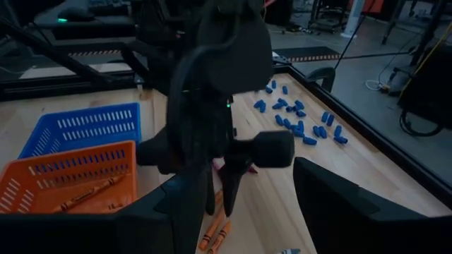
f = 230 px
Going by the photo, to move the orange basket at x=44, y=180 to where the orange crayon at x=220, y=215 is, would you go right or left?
Right.
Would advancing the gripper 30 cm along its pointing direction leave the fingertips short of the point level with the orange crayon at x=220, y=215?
No.
